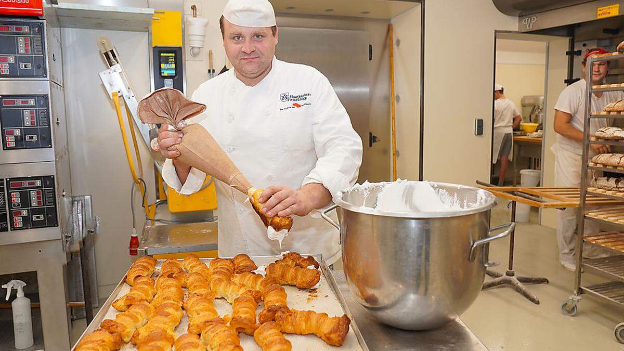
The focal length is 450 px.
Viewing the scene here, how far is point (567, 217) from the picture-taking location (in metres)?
3.94

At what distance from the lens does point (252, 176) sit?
1774 mm

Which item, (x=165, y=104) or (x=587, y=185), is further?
(x=587, y=185)

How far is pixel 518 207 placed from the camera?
5645mm

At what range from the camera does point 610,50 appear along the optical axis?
14.8 feet

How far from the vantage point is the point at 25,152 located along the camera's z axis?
232cm

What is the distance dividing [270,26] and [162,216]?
165cm

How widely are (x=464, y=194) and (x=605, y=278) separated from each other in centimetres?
343

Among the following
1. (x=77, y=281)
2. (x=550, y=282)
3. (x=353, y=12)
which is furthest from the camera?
(x=353, y=12)

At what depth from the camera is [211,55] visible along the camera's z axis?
10.2 ft

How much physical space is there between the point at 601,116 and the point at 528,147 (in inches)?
197

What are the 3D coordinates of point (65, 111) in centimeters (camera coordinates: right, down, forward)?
(-163, -42, 300)

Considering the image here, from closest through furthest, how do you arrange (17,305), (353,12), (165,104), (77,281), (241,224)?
(165,104) < (241,224) < (17,305) < (77,281) < (353,12)

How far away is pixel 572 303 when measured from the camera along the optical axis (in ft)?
9.88

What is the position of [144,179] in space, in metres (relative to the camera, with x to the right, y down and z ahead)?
(-1.18, 0.03, 3.19)

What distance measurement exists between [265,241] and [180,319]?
2.52 ft

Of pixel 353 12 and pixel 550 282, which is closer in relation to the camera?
pixel 550 282

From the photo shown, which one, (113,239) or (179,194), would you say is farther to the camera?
(113,239)

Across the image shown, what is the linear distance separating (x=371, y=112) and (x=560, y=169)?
1823mm

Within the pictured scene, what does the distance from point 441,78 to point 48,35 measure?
3229mm

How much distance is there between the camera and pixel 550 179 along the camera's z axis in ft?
17.0

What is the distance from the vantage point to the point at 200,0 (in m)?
3.12

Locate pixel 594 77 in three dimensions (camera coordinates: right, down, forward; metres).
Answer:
(2.25, -0.78, 3.61)
